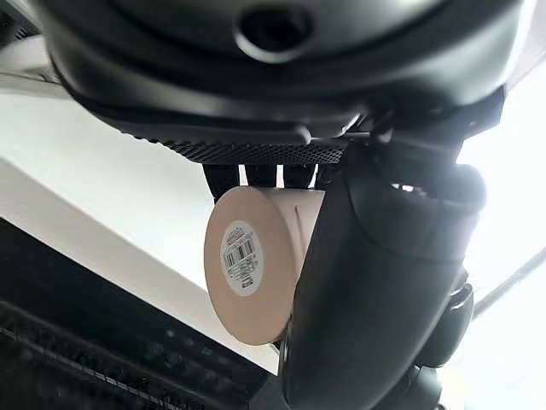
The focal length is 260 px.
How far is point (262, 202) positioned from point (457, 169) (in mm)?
76

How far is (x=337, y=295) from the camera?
7.8 centimetres

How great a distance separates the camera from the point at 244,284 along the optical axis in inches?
4.82

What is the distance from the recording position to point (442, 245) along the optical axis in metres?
0.063

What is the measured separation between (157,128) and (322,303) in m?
0.067

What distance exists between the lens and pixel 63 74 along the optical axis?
0.167ft

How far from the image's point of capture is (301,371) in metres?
0.089

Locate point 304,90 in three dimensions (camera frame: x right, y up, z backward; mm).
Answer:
(4, 25, -53)

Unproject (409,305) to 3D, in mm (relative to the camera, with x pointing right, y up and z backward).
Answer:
(34, -24, -70)

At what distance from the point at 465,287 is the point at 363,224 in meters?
0.079

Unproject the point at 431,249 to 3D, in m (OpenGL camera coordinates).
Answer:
(0.036, -0.008, -0.064)

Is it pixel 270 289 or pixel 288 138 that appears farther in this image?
pixel 270 289

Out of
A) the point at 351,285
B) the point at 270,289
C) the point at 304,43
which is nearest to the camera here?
the point at 304,43

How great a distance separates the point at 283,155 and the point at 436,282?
60 millimetres

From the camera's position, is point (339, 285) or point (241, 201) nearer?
point (339, 285)

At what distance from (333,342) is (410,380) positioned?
0.245ft

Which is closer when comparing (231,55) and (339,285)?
(231,55)

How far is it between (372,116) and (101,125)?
0.314 meters

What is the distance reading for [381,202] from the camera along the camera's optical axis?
6.2 centimetres

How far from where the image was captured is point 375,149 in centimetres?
6.2

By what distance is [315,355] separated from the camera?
8.6 cm

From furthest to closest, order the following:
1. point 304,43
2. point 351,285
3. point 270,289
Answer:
point 270,289 > point 351,285 > point 304,43

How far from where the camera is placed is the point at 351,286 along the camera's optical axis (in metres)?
0.074
